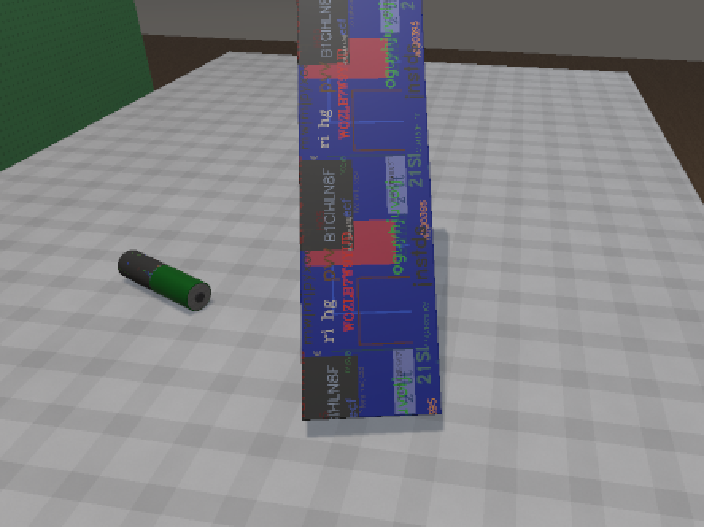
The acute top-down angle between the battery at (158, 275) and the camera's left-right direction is 38°.
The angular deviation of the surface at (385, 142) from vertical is 43°.
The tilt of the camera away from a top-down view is 59°.
